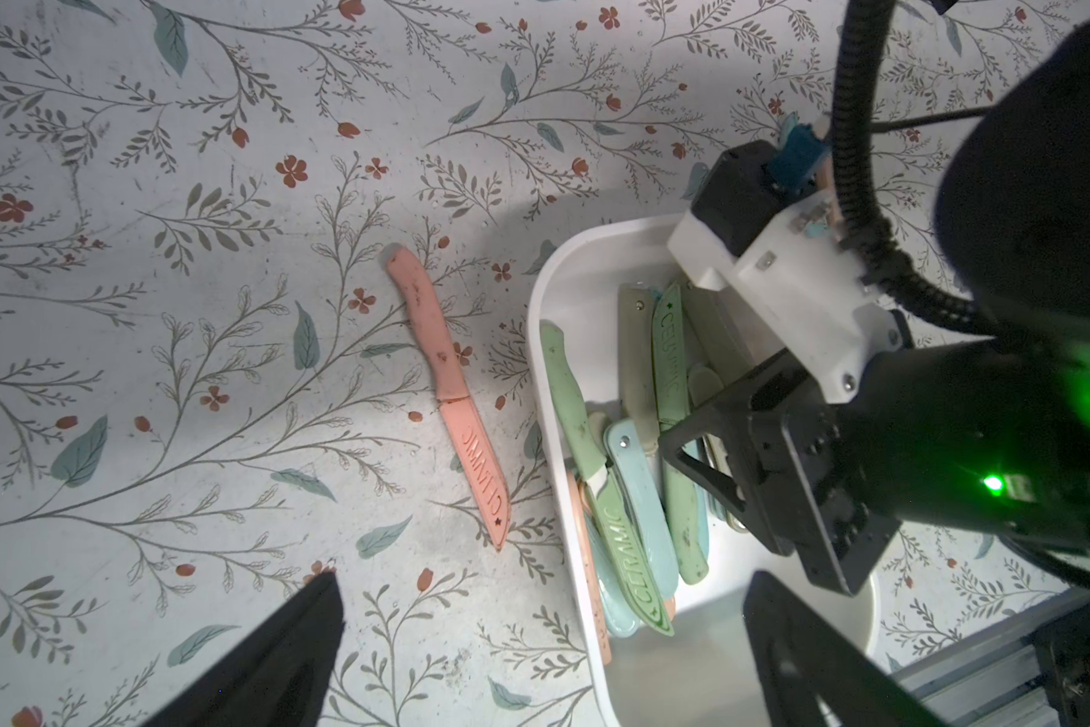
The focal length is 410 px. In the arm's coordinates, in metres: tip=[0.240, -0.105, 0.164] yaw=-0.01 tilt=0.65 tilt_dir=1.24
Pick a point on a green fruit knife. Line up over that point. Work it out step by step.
Green fruit knife: pixel (670, 361)
Where the gripper would land: (481, 489)
Error right in the picture ≈ 0.116 m
Error up in the picture ≈ 0.070 m
Picture right, in the arm's axes = (cos(yaw), sin(yaw)) = (cos(-0.01), sin(-0.01)) = (1.000, -0.010)
Picture up, in the arm's axes = (-sin(yaw), cos(yaw)) = (0.010, 1.000)
Move = error right * picture right + error up * picture up = 0.116 * (1.000, -0.010) + 0.070 * (0.010, 1.000) = (0.117, 0.069) m
Goal = tip + move = (0.240, -0.105) + (0.117, 0.069) = (0.357, -0.036) m
Distance to move = sqrt(0.117^2 + 0.069^2) = 0.136 m
Already lined up (within 0.02 m)? 0.136 >= 0.02, so no
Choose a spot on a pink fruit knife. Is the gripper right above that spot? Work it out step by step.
Pink fruit knife: pixel (444, 385)
Where the gripper would land: (481, 489)
Error right in the picture ≈ -0.023 m
Error up in the picture ≈ 0.055 m
Picture right, in the arm's axes = (cos(yaw), sin(yaw)) = (cos(-0.01), sin(-0.01)) = (1.000, -0.010)
Picture up, in the arm's axes = (-sin(yaw), cos(yaw)) = (0.010, 1.000)
Move = error right * picture right + error up * picture up = -0.023 * (1.000, -0.010) + 0.055 * (0.010, 1.000) = (-0.022, 0.055) m
Goal = tip + move = (0.240, -0.105) + (-0.022, 0.055) = (0.218, -0.050) m
Distance to move = sqrt((-0.022)^2 + 0.055^2) = 0.059 m
Lined up (within 0.02 m)? 0.059 >= 0.02, so no
